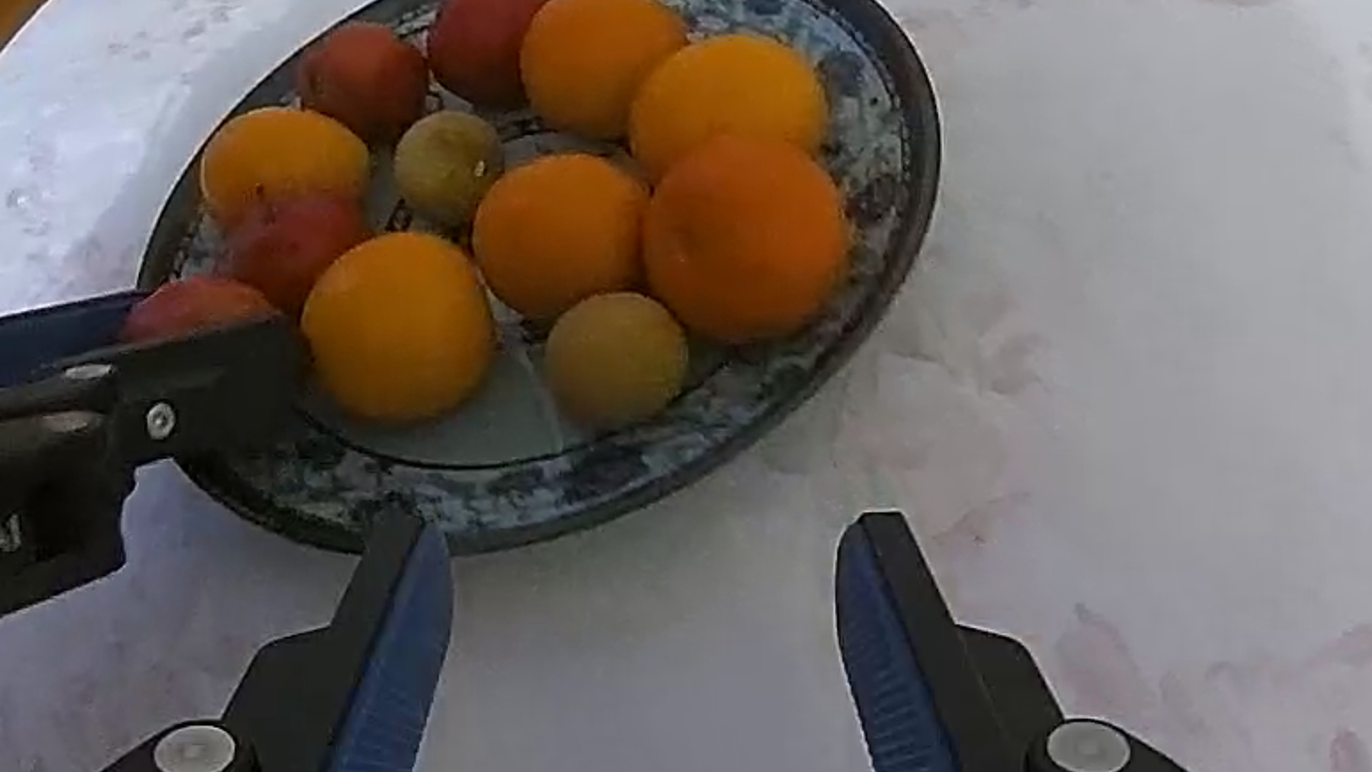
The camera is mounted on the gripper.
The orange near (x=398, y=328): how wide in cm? 3.5 centimetres, roughly.
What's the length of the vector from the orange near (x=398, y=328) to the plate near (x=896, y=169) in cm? I get 9.6 centimetres.
